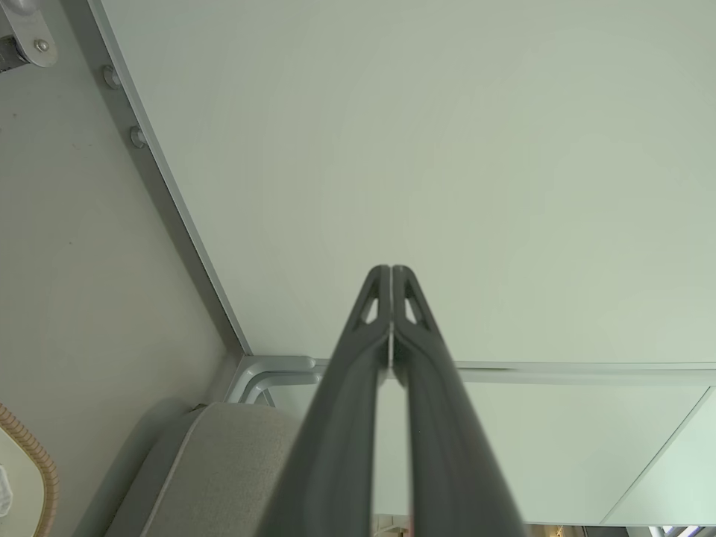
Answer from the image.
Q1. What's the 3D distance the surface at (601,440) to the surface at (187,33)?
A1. Straight line: 1219 mm.

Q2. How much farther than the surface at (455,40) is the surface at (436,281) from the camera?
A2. 248 mm more distance.

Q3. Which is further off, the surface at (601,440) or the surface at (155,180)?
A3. the surface at (601,440)

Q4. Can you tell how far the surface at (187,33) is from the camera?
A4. Roughly 495 mm.

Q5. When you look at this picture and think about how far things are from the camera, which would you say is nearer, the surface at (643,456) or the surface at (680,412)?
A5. The surface at (680,412).

